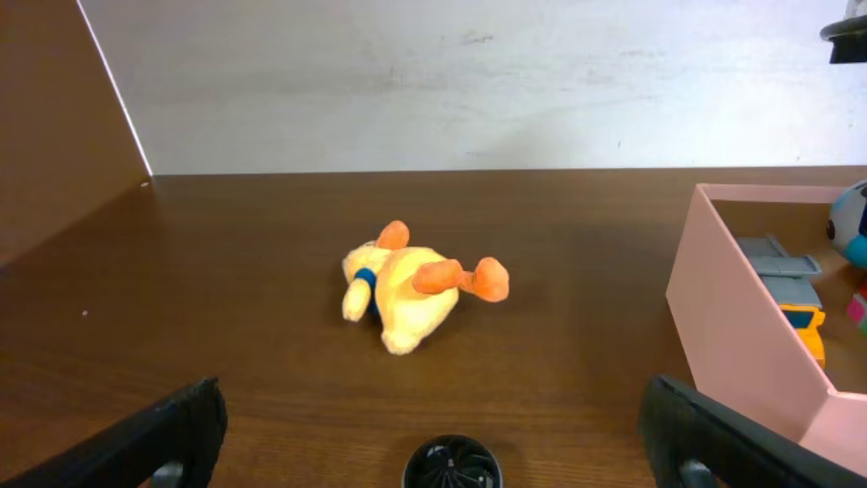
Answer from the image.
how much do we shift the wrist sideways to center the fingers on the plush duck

Left: 2.3 cm

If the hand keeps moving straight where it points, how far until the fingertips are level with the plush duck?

20.7 cm

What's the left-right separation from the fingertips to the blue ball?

Right: 26.0 cm

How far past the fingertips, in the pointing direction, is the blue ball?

18.2 cm

